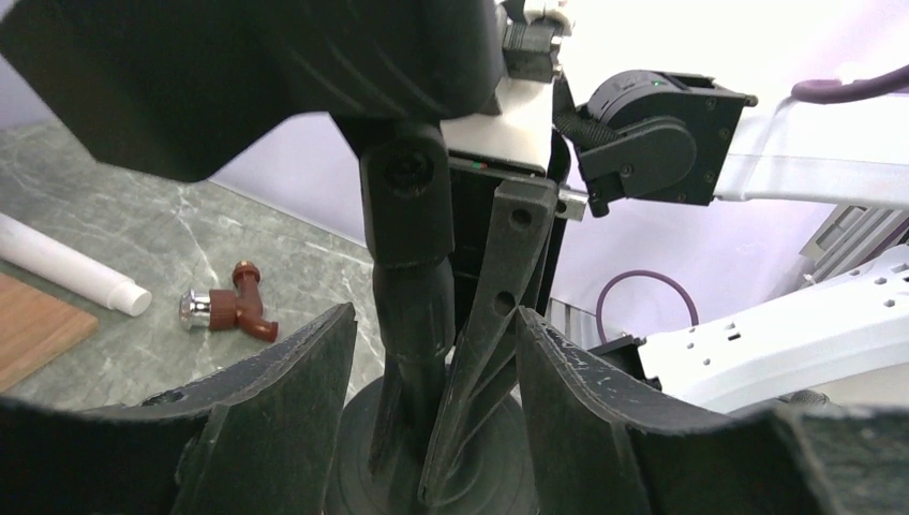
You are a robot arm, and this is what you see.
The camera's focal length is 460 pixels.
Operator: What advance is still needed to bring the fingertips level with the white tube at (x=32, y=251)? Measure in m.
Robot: It's 0.175 metres.
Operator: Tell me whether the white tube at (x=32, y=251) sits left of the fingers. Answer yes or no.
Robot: yes
